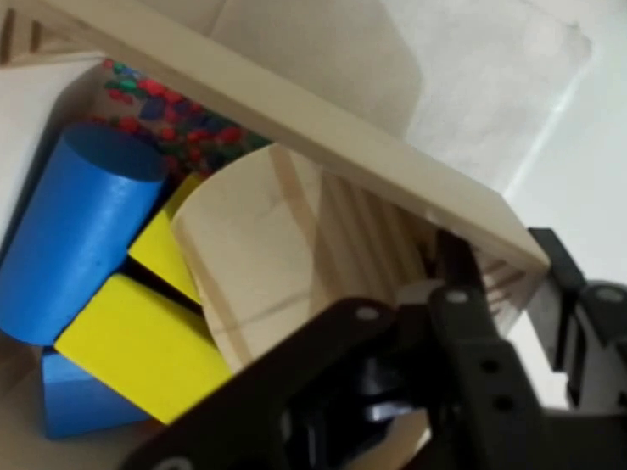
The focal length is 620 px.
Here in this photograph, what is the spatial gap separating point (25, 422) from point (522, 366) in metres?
0.186

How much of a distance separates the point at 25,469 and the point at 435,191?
6.22 inches

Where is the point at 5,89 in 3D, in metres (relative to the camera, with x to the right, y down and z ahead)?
(-0.075, -0.036, 0.161)

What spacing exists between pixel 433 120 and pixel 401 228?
0.169 ft

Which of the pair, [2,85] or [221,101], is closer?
[221,101]

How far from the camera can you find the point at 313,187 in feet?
0.604

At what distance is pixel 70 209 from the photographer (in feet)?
0.610

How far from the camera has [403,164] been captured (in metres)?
0.163

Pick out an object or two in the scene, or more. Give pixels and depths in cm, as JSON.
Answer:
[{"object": "blue cylinder", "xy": [80, 241], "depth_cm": 19.0}]

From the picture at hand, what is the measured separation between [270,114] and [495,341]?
71 millimetres

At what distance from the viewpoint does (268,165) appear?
182mm

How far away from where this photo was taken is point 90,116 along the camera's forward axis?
0.663 feet

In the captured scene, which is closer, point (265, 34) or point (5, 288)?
point (5, 288)

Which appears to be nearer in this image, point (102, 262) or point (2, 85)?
point (2, 85)

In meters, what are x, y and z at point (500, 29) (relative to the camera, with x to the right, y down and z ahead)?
(0.065, -0.071, 0.208)

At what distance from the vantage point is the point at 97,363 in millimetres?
202

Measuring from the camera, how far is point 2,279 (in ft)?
0.651

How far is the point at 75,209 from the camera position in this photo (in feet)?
0.610
